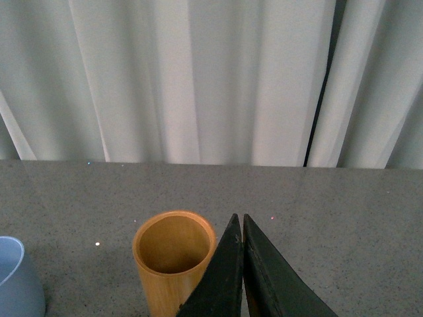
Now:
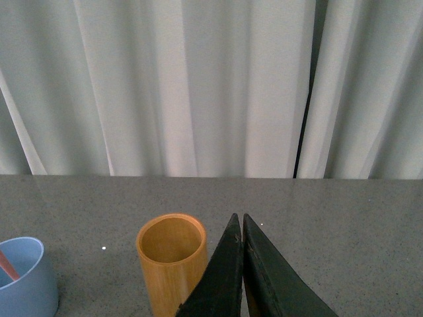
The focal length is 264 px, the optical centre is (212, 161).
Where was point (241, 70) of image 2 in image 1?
[252, 45]
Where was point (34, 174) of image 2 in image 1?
[22, 159]
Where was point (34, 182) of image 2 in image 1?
[23, 168]
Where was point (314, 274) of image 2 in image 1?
[332, 276]
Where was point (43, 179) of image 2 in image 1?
[33, 165]
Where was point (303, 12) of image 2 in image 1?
out of view
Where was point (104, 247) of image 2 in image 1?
[97, 243]
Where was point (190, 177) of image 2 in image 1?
[192, 165]
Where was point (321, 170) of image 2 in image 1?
[335, 158]
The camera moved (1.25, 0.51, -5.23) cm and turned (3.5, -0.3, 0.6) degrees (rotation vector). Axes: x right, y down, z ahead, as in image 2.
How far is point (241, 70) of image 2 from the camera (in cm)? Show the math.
Same point in image 1: (252, 45)
Lens distortion: small
With the camera's turn undone = (252, 45) rotated by (-3.5, 0.3, -0.6) degrees = (251, 63)
Disparity in x = 251 - 241 = 10 px
Pixels from centre = 251 - 212 = 39 px
Depth = (focal length * move right - pixels from centre * move ahead) / disparity = (264 * 1.25 - 39 * (-5.23)) / 10 = (330 - (-203.97)) / 10 = 533.97 / 10 = 53.4 cm
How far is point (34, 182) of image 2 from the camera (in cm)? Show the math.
Same point in image 1: (23, 168)
Lens distortion: small
With the camera's turn undone = (23, 168) rotated by (-3.5, 0.3, -0.6) degrees = (25, 186)
Disparity in x = 25 - 34 = -9 px, too small to triangulate
Depth by eye ≈ 64.0 cm
